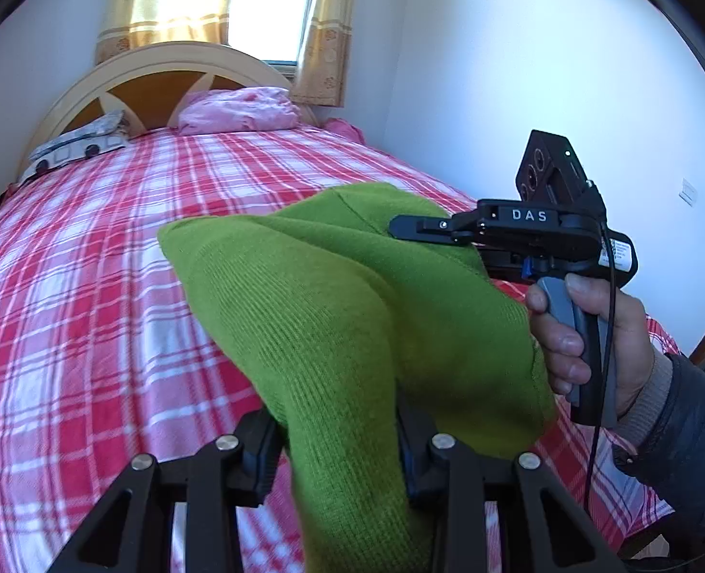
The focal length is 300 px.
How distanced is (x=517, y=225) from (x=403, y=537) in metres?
0.152

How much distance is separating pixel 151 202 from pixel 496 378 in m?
0.570

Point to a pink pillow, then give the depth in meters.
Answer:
[238,110], 1.076 meters

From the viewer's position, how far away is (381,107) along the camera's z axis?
1.918 meters

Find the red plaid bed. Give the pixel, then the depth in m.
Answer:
(104, 281), 0.257 m

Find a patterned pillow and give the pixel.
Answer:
[80,142]

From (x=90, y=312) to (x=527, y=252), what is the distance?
0.398 m

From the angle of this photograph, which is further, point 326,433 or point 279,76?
point 279,76

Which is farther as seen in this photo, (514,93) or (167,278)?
(514,93)

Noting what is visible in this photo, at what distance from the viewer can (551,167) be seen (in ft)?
0.517

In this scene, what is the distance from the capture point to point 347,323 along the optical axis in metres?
0.096

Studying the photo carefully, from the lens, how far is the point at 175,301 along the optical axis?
255mm

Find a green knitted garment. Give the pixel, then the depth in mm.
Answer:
(344,329), 95 mm

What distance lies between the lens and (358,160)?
79.8cm

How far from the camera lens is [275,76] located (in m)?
1.351

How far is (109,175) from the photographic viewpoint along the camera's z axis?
573 millimetres

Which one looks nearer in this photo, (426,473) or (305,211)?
(426,473)

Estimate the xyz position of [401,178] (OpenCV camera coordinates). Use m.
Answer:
(0.125, -0.274, 0.706)

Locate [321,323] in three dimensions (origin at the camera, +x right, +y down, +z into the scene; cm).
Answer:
(-1.0, 1.2, 9.4)

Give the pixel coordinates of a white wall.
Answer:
(536,79)

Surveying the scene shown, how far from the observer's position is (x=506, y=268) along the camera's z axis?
8.96 inches

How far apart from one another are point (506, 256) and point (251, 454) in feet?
0.761
